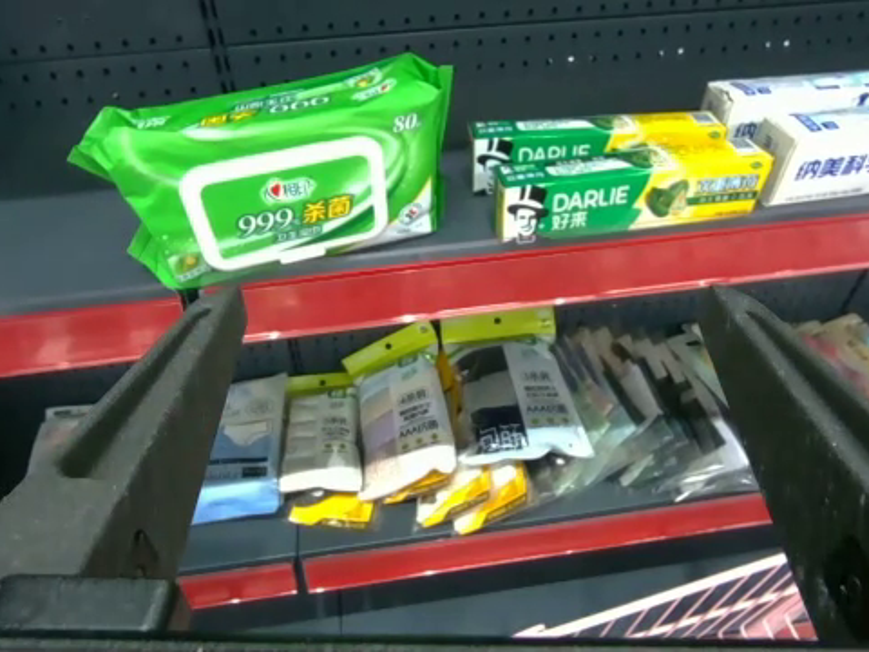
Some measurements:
As the camera sees it, on which side, left or right, is the green wipes pack seen at <277, 172> free to be touched without a sideways swipe also catching the shelved pack seen at <849, 153>? left
To stop the green wipes pack seen at <277, 172> from being pushed sideways into the shelved pack seen at <849, 153>, which side of the green wipes pack seen at <277, 172> should a stopper go on, right or left, as the camera sees it? right
